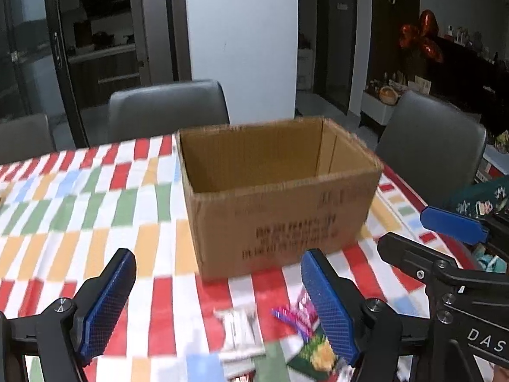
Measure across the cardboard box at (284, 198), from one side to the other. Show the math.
Actual size ≈ 19.9 cm
Edge pixels: (274, 122), (294, 262)
Size in pixels = √((294 - 274)² + (262 - 122)²) = 141 px
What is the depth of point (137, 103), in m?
0.761
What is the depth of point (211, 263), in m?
0.301
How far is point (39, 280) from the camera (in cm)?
32.6
